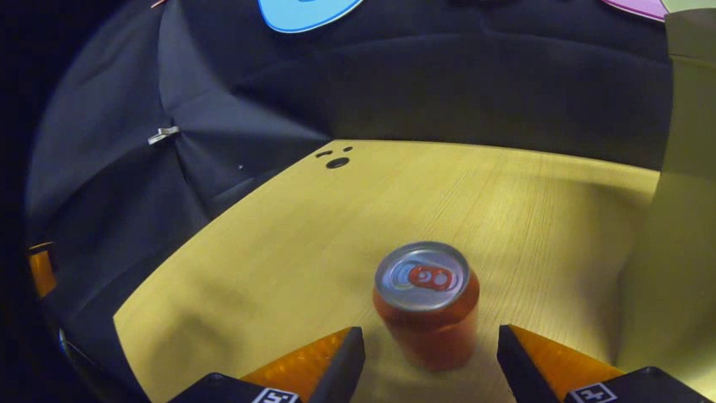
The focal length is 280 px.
Question: I need the depth offset of the surface at [623, 143] relative to the red pop can @ [427, 305], please. Round it. Reply in plain English.
Answer: Roughly 7 in.

Question: I need the depth offset of the surface at [336, 163] relative to the surface at [534, 167], please. Round it. Reply in plain English.
Answer: Roughly 9 in.

Question: I need the depth offset of the surface at [482, 128] relative to the surface at [348, 392], please. Round it. Reply in plain English.
Answer: Roughly 14 in.

Question: Quick one: depth of the surface at [588, 226]? Round it. Reply in plain English.
Answer: Looks like 10 in.

